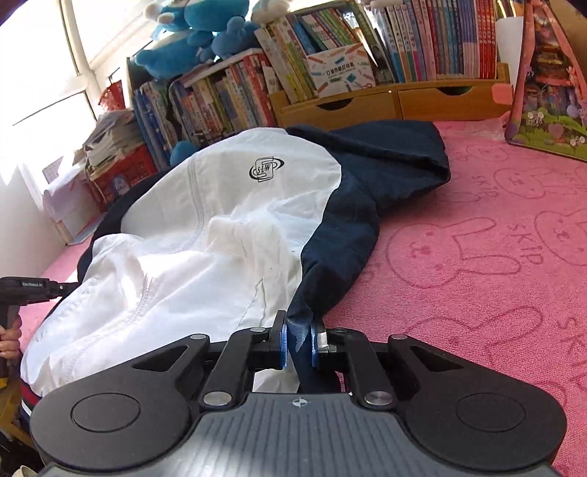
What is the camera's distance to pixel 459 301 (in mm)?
149

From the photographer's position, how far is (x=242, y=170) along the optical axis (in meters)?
0.293

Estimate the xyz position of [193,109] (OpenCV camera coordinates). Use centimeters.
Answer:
(-26.1, -35.3, 57.3)

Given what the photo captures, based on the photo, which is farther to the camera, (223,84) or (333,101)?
(223,84)

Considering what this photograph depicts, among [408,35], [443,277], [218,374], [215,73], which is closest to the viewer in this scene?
[218,374]

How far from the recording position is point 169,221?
327mm

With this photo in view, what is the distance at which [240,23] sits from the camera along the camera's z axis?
1.395 ft

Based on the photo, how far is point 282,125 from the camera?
0.532 meters

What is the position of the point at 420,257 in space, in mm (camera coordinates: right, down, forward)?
(90, 3, 191)

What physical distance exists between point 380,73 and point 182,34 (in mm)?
476

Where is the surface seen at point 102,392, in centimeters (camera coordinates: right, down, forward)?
(-4.9, 3.4, 4.9)

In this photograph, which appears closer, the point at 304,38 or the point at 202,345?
the point at 202,345

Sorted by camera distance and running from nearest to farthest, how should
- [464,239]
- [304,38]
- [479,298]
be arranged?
[479,298] → [464,239] → [304,38]

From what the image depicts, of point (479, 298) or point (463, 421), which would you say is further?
point (479, 298)

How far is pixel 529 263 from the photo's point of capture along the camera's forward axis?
146mm

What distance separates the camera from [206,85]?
20.95 inches

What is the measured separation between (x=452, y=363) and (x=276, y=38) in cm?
64.6

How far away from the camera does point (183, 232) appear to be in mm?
314

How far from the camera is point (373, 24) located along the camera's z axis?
0.389m

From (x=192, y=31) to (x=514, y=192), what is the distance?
0.711 m

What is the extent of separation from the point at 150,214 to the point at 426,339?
0.356 m

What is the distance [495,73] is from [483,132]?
0.626 feet

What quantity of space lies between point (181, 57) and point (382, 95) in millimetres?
469
